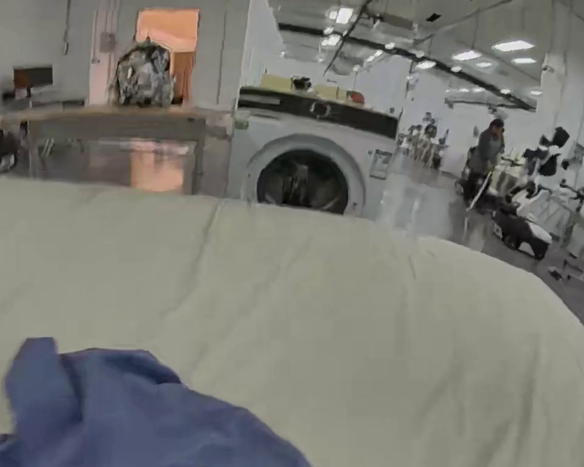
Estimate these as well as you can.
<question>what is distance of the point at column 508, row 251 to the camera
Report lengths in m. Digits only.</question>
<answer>3.506</answer>
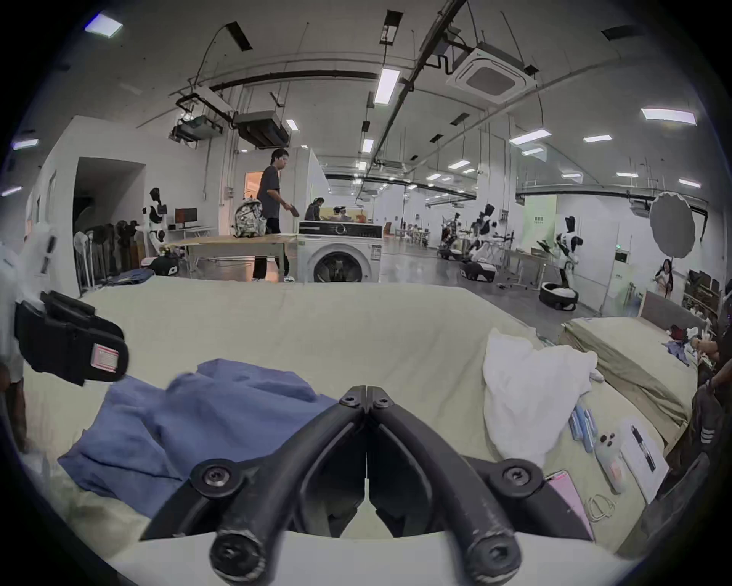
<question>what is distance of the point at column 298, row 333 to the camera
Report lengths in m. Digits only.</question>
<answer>0.516</answer>
